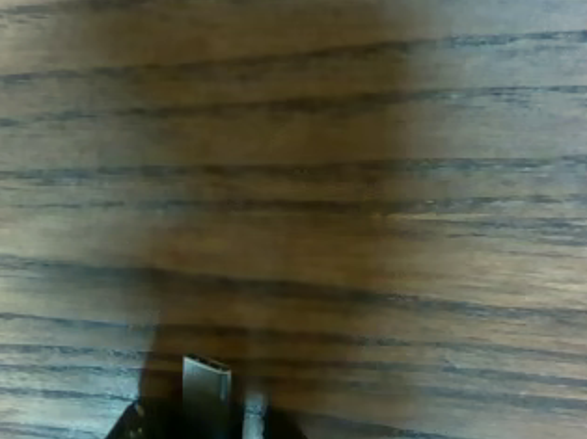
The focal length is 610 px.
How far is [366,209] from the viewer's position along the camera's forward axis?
0.282 feet

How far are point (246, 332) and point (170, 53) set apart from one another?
4.2cm

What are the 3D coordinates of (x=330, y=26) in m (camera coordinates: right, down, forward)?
(0.005, -0.025, 0.079)

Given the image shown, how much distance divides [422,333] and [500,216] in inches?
0.80

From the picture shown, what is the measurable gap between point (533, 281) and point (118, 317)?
61 millimetres

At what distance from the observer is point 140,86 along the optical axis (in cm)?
8.1

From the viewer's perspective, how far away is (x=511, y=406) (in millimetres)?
95

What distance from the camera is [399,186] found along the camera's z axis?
0.09 metres

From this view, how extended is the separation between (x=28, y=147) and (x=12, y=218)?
0.037ft

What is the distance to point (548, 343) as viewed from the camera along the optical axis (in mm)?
92

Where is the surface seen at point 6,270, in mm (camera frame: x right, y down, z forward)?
(-44, 8, 89)

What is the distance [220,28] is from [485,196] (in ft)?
0.14

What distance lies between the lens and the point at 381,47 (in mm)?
80

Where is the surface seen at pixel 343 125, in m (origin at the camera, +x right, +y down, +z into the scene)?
(0.007, -0.013, 0.083)

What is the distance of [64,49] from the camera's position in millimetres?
80

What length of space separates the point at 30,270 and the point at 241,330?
0.110ft

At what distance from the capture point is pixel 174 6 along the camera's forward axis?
78 mm

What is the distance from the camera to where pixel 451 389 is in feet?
0.31
